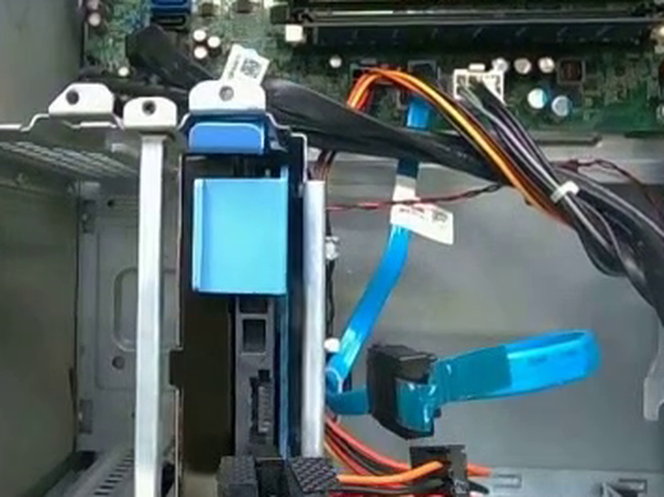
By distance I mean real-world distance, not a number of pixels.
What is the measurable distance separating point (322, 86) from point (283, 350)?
156mm

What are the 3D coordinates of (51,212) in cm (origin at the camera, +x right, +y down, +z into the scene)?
(-10.9, -1.4, 27.8)

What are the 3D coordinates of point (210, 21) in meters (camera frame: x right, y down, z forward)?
(-0.051, -0.095, 0.303)

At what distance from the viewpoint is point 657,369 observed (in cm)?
27.0

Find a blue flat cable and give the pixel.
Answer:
[472,378]

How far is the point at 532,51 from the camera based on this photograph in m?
0.302

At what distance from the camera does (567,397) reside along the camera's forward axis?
33.0 cm

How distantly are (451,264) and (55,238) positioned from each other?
166 mm

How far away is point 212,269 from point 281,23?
0.154 metres

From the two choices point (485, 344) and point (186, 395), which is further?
point (485, 344)

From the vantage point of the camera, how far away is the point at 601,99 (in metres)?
0.311

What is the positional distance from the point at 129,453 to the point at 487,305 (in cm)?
16.1

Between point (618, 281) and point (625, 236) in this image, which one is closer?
point (625, 236)

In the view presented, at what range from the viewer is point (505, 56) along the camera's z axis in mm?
302

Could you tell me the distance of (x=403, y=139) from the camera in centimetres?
25.0

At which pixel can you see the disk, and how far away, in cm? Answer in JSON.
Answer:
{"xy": [238, 236], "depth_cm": 16.6}

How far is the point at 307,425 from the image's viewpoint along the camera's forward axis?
0.178m

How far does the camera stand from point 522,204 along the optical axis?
0.331 metres
